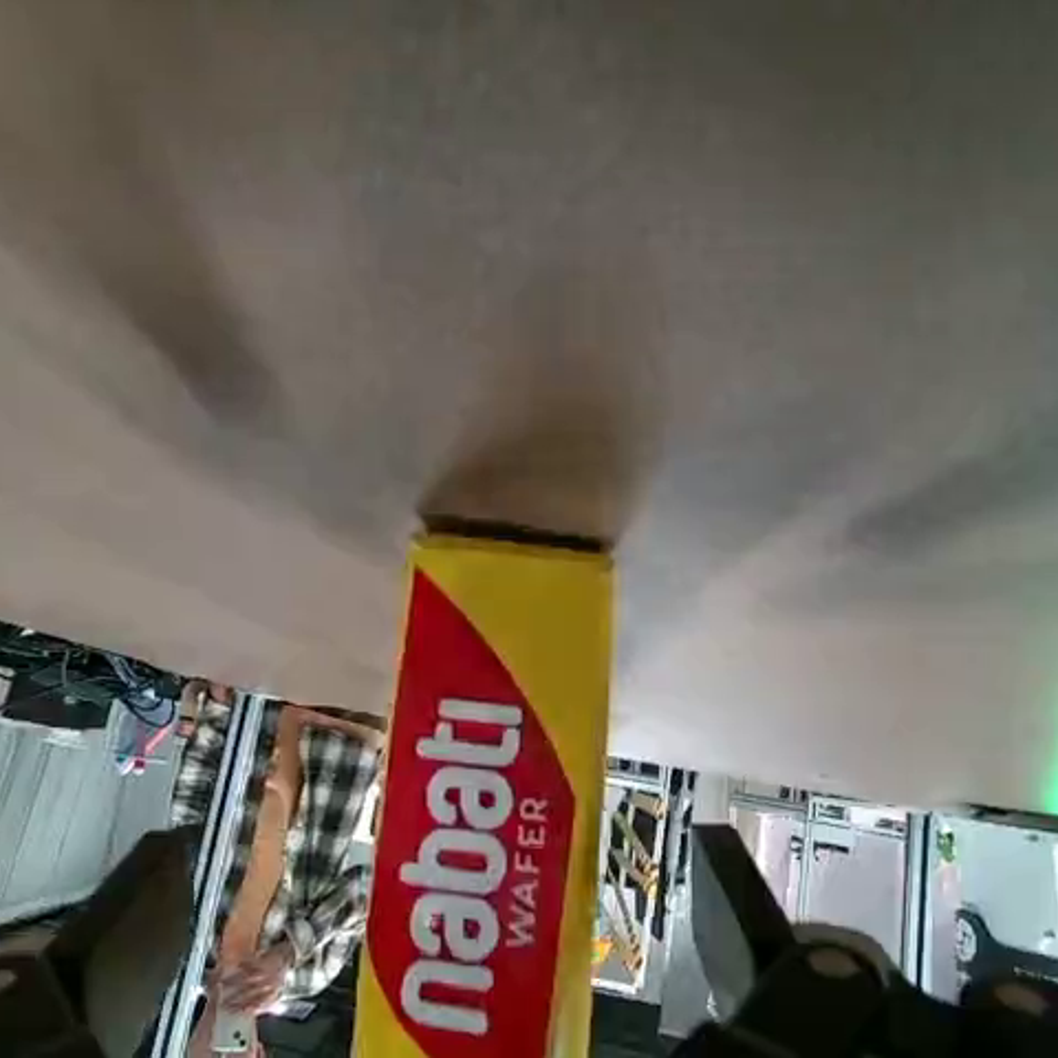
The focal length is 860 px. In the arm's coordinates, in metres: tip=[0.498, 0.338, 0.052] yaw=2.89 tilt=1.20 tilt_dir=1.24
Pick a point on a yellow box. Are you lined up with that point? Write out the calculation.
Yellow box: pixel (477, 957)
Where the gripper would land if lowered vertically: (504, 552)
Offset right in the image ≈ 0.009 m, after correcting for the viewing angle (in raw pixels, the point is left of the landing spot)
Offset up in the image ≈ 0.027 m, after correcting for the viewing angle (in raw pixels, the point is below the landing spot)
Image right, in the arm's axes = (cos(yaw), sin(yaw)) = (cos(2.89), sin(2.89)) = (-0.969, 0.249)
Image up, in the arm's axes = (-sin(yaw), cos(yaw)) = (-0.249, -0.969)
Move = offset right × image right + offset up × image up = 0.009 × (-0.969, 0.249) + 0.027 × (-0.249, -0.969) = (-0.015, -0.024) m
Goal = tip + move = (0.498, 0.338) + (-0.015, -0.024) = (0.483, 0.314) m
Distance to move = √((-0.015)² + (-0.024)²) = 0.028 m
Lined up (within 0.02 m)? 0.028 ≥ 0.02, so no
